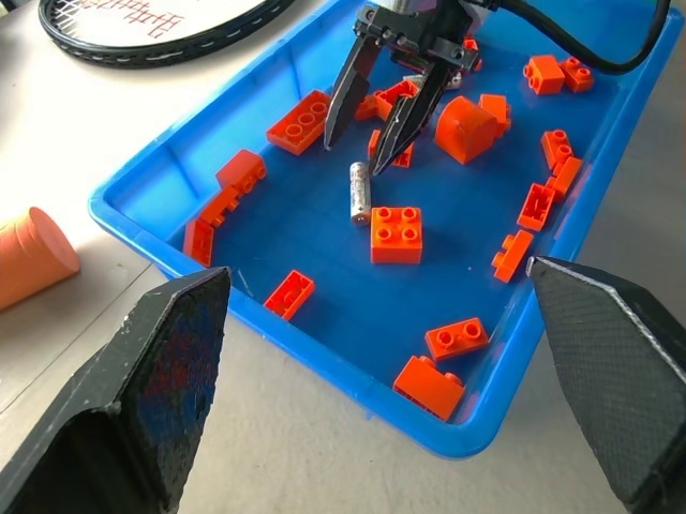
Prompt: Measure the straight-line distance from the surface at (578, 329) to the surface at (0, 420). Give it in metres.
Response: about 0.277 m

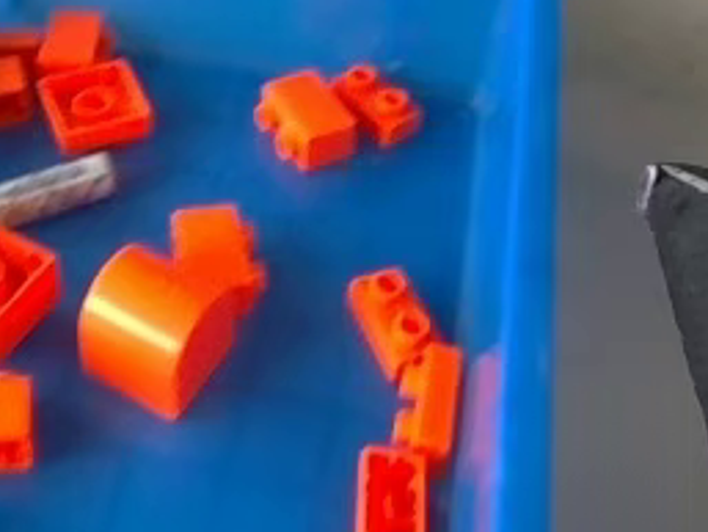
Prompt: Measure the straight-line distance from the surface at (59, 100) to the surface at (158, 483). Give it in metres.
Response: about 0.137 m

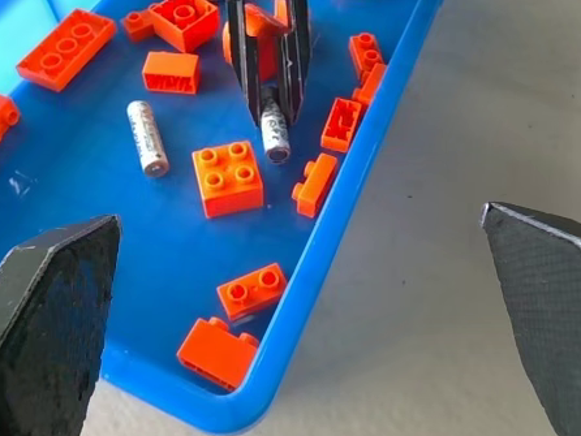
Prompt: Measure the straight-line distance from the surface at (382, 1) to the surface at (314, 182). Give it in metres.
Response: about 0.157 m

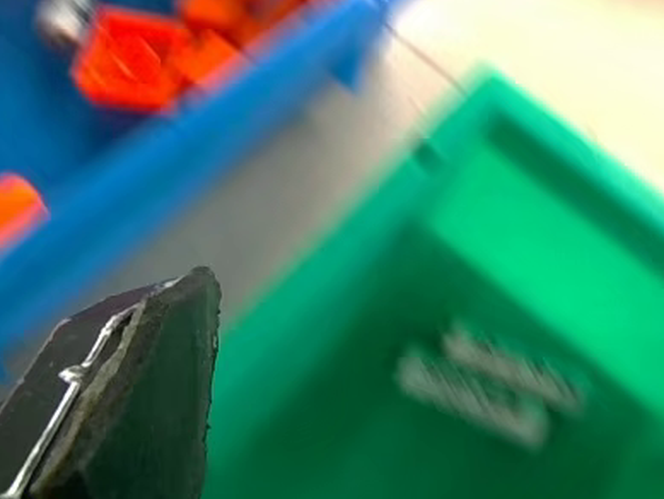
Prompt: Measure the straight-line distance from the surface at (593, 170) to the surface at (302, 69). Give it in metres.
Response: about 0.083 m

